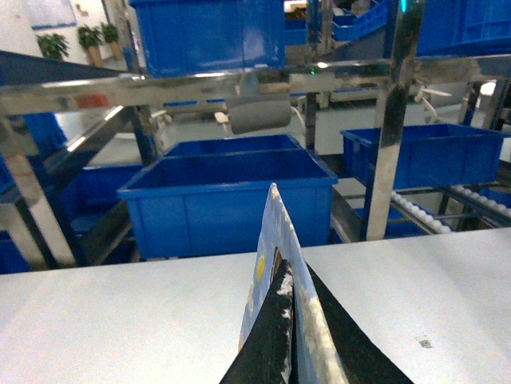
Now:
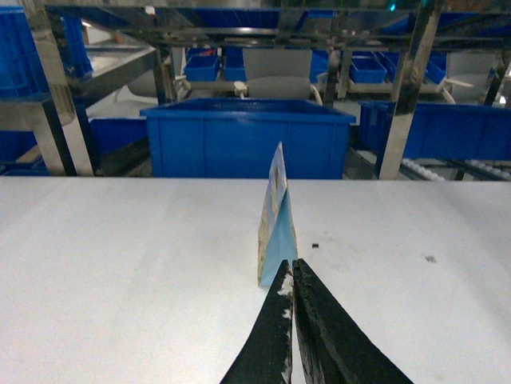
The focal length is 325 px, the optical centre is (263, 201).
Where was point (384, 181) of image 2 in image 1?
[372, 242]
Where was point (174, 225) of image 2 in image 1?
[162, 325]
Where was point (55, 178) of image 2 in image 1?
[35, 273]
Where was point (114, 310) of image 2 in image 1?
out of view
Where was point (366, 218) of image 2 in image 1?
[357, 294]
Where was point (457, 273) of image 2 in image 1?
[453, 360]
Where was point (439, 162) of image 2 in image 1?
[425, 188]
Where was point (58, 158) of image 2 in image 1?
[36, 250]
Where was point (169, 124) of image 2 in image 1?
[149, 202]
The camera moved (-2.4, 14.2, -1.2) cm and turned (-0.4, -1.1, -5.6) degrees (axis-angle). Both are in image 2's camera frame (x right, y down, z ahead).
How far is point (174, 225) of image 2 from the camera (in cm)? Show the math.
Same point in image 1: (162, 325)
Lens distortion: small
Corrected for the turn = (162, 325) rotated by (0.4, 1.1, 5.6) degrees = (158, 312)
Disparity in y = 312 − 225 = 87 px
Pixels from centre = 312 − 201 = 111 px
Depth = (focal length × move down − pixels from centre × move ahead) / disparity = (325 × 14.2 − 111 × (-1.2)) / 87 = (4615 − (-133.2)) / 87 = 4748.2 / 87 = 54.6 cm
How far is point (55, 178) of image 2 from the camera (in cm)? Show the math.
Same point in image 1: (35, 273)
Lens distortion: small
Corrected for the turn = (35, 273) rotated by (0.4, 1.1, 5.6) degrees = (39, 248)
Disparity in y = 248 − 178 = 70 px
Pixels from centre = 248 − 201 = 47 px
Depth = (focal length × move down − pixels from centre × move ahead) / disparity = (325 × 14.2 − 47 × (-1.2)) / 70 = (4615 − (-56.4)) / 70 = 4671.4 / 70 = 66.7 cm
